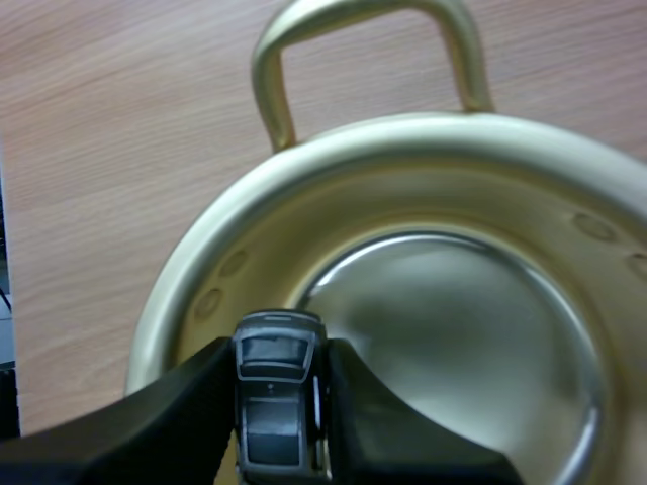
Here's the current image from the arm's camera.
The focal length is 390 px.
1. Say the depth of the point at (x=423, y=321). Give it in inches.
I'd estimate 6.2in.
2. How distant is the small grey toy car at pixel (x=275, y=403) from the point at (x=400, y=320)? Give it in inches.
Roughly 2.9in in a straight line.
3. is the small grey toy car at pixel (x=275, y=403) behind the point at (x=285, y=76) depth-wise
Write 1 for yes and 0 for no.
0
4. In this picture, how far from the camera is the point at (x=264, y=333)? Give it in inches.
4.2in or so.
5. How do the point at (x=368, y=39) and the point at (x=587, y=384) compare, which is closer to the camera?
Looks like the point at (x=587, y=384).
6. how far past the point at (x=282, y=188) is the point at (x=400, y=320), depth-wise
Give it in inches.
That's about 2.0in.
